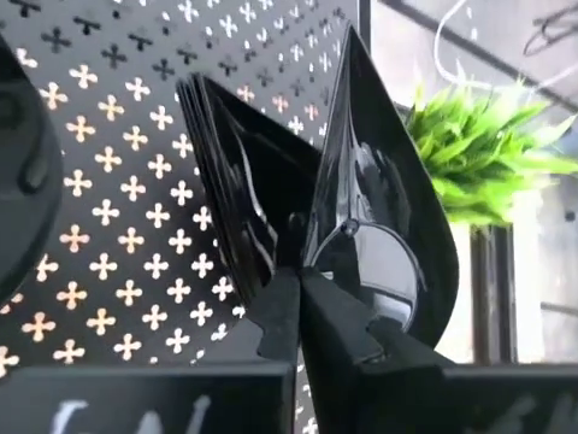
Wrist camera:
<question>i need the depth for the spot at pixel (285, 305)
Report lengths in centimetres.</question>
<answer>8 cm</answer>
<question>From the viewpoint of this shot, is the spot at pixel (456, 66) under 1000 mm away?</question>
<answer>nope</answer>
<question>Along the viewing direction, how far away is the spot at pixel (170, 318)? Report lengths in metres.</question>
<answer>0.12 m</answer>
